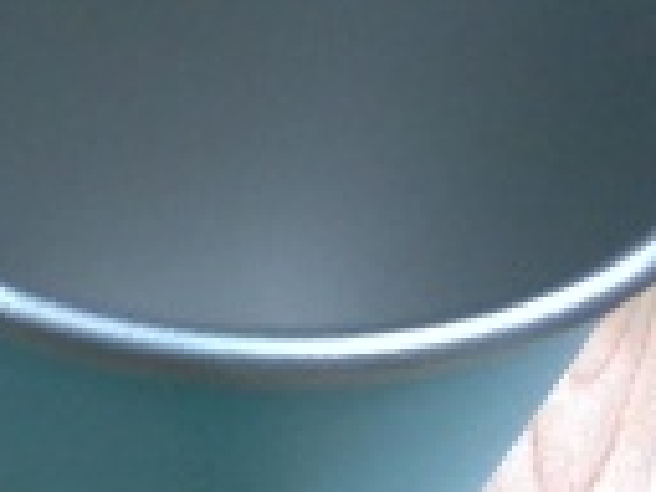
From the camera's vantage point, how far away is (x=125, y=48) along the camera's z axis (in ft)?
0.446

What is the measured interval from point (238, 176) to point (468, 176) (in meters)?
0.032

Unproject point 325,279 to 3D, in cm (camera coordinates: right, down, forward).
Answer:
(-0.1, 0.4, 15.2)

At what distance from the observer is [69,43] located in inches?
5.18

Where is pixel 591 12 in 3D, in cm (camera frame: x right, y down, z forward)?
(2.5, -2.3, 11.6)

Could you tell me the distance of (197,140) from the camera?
146 millimetres

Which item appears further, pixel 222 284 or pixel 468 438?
pixel 222 284

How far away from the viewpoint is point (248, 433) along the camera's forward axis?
0.077 metres

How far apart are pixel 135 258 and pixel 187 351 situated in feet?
0.280

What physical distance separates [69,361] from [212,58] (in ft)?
0.254

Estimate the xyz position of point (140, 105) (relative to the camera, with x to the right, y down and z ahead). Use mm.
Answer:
(-24, -18, 141)

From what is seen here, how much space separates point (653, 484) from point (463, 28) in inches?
4.18

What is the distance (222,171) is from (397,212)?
2.4 centimetres

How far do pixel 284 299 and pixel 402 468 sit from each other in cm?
7.0

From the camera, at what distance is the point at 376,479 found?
0.289 feet

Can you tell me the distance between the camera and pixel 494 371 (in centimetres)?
7.8

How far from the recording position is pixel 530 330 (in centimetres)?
7.3

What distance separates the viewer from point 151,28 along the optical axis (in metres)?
0.136

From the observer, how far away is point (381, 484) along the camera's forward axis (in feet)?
0.292
